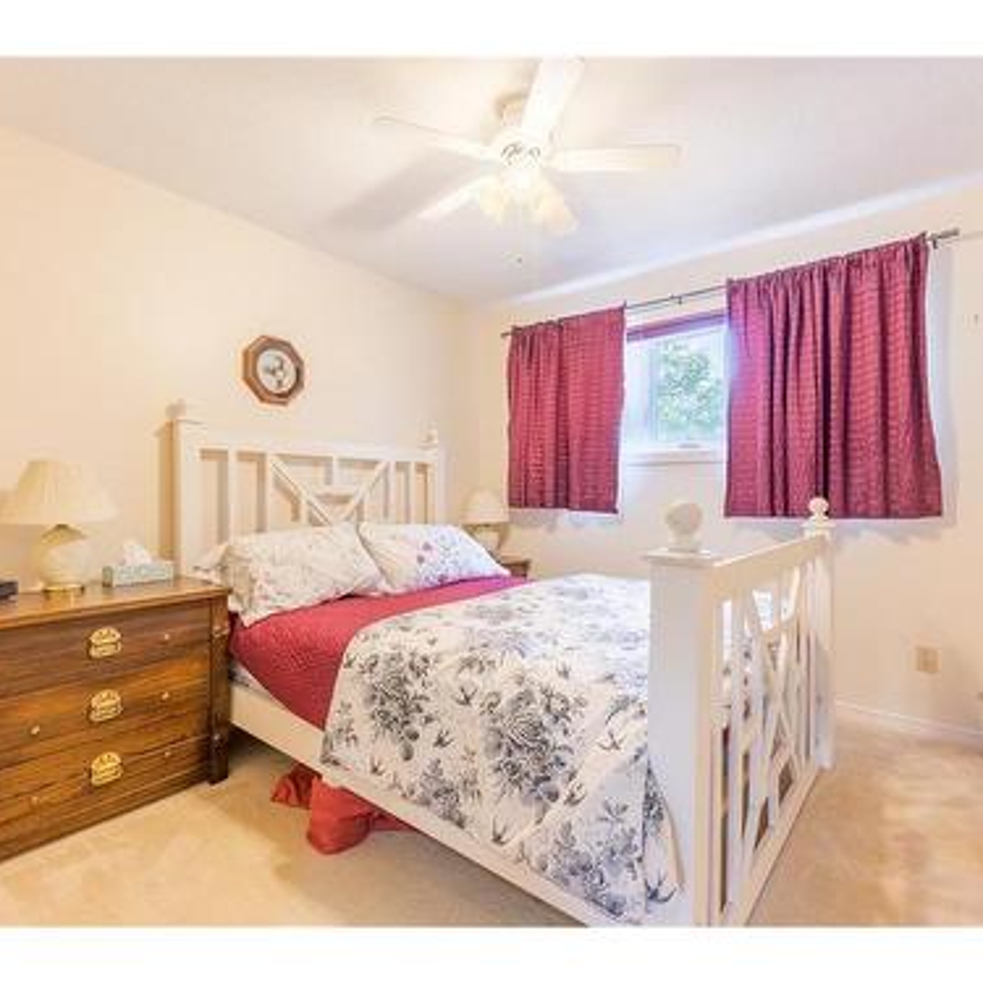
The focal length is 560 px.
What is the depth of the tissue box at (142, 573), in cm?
202.1
